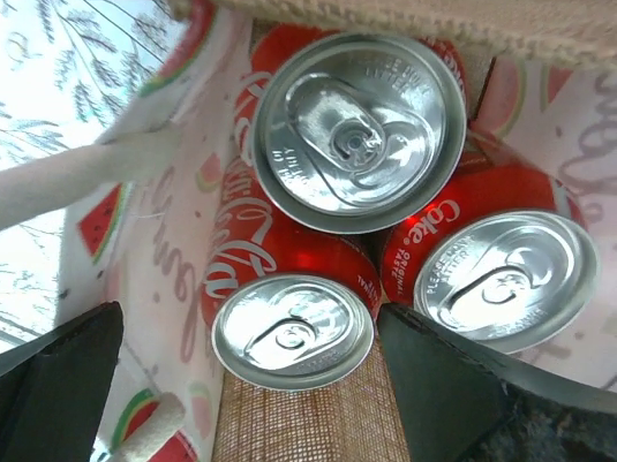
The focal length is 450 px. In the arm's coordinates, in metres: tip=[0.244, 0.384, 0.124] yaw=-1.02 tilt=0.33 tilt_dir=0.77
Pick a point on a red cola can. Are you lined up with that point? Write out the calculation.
Red cola can: at (292, 292)
Where the gripper would land: (250, 304)
Offset right in the image: about 0.013 m
Offset up in the image: about 0.010 m
Image right, in the arm's axes = (cos(yaw), sin(yaw)) = (cos(-1.02), sin(-1.02)) = (0.523, -0.852)
Image up, in the arm's axes = (-sin(yaw), cos(yaw)) = (0.852, 0.523)
Move = offset right * image right + offset up * image up = 0.013 * (0.523, -0.852) + 0.010 * (0.852, 0.523) = (0.015, -0.006) m
Target = tip + move = (0.244, 0.384) + (0.015, -0.006) = (0.259, 0.378) m
Distance to move = sqrt(0.015^2 + (-0.006)^2) = 0.016 m
Lined up (within 0.02 m)? 0.016 < 0.02, so yes
